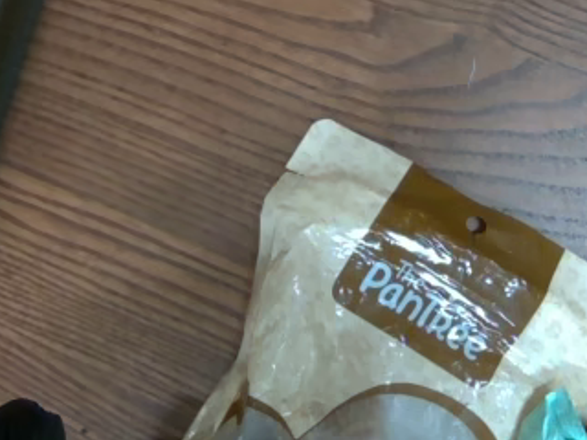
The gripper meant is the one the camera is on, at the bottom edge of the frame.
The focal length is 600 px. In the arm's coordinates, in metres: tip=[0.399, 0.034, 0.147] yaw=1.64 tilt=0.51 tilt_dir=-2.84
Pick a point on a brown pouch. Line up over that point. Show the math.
Brown pouch: pixel (431, 316)
Where the gripper would land: (379, 330)
Error right in the image: about 0.019 m
Error up in the image: about 0.006 m
Image right, in the arm's axes = (cos(yaw), sin(yaw)) = (cos(1.64), sin(1.64)) = (-0.069, 0.998)
Image up, in the arm's axes = (-sin(yaw), cos(yaw)) = (-0.998, -0.069)
Move = error right * image right + error up * image up = 0.019 * (-0.069, 0.998) + 0.006 * (-0.998, -0.069) = (-0.007, 0.019) m
Target = tip + move = (0.399, 0.034) + (-0.007, 0.019) = (0.392, 0.053) m
Distance to move = sqrt((-0.007)^2 + 0.019^2) = 0.02025 m
Lined up already (within 0.02 m)? 0.02025 >= 0.02, so no
